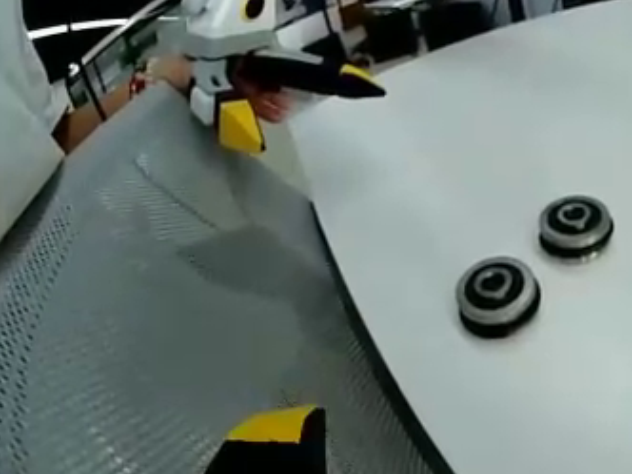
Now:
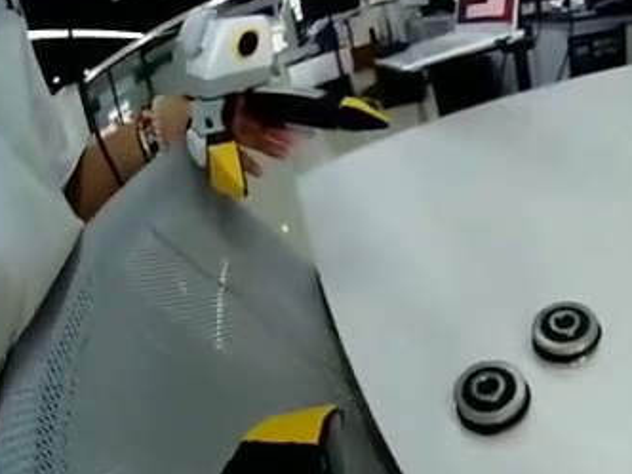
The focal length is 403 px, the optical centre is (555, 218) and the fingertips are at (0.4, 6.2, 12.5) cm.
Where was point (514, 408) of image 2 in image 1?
[522, 306]
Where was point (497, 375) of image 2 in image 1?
[504, 271]
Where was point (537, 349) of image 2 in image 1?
[545, 243]
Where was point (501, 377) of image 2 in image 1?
[508, 273]
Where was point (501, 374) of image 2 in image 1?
[508, 269]
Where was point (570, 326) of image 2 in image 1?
[580, 218]
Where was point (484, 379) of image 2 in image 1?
[489, 276]
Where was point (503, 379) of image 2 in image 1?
[510, 275]
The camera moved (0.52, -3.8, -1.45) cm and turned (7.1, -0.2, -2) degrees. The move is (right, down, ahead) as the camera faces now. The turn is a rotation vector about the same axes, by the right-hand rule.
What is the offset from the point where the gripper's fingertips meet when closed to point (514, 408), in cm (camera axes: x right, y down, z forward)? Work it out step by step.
Match in image 1: (522, 306)
Lens distortion: too large to triangulate
Depth by eye ≈ 20.1 cm
Right of the camera ≈ -2.3 cm
Down from the camera ≈ 10.3 cm
Offset = (right, down, depth) − fingertips = (-2.3, 10.3, 20.1) − (0.4, 6.2, 12.5) = (-2.7, 4.1, 7.6) cm
Between the fingers? no
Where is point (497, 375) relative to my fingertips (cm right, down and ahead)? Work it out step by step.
Match in image 1: (504, 271)
Lens distortion: too large to triangulate
Depth by eye ≈ 21.8 cm
Right of the camera ≈ -3.3 cm
Down from the camera ≈ 9.1 cm
Offset = (right, down, depth) − fingertips = (-3.3, 9.1, 21.8) − (0.4, 6.2, 12.5) = (-3.7, 2.9, 9.3) cm
Between the fingers? no
